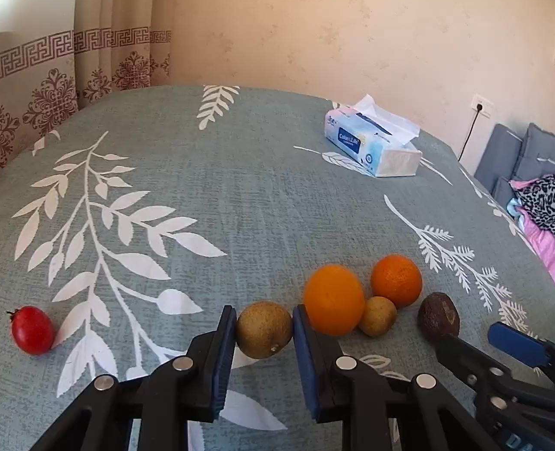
[request] In this photo, does the point at <443, 268> lie less than 52 centimeters from the point the shot was taken from? Answer in JSON.
[reply] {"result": true}
[request] Which is at a greater distance from the camera, the point at <148, 36> or the point at <316, 405>? Answer in JSON.
[reply] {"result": "point at <148, 36>"}
[request] Is the point at <168, 90> further back in the scene than the point at <73, 155>? Answer in JSON.
[reply] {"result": true}
[request] Depth comparison between the point at <204, 187> and the point at <197, 65>: which is farther? Answer in JSON.
[reply] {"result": "point at <197, 65>"}
[request] In the actual world, the point at <443, 268> is how far from the point at <316, 405>, in cm? Roughly is fine. Answer in JSON.
[reply] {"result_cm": 21}
